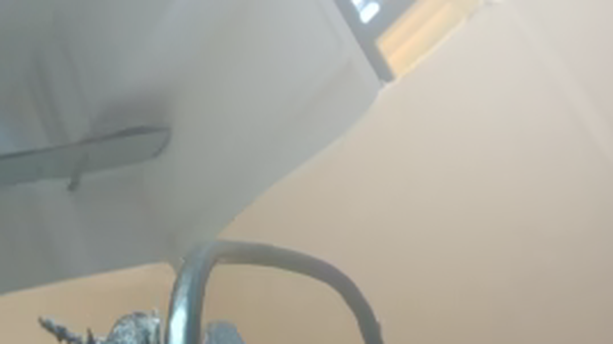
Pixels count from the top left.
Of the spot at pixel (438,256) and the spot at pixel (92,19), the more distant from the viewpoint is the spot at pixel (92,19).
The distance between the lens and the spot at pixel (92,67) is 4.46 metres.
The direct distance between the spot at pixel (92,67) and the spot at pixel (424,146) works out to 4.04 metres.
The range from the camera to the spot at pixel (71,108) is 4.79 metres.
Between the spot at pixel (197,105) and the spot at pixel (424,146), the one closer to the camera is the spot at pixel (424,146).
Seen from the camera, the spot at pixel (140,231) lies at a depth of 5.28 metres.
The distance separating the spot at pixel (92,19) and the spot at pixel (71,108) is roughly 0.74 metres.
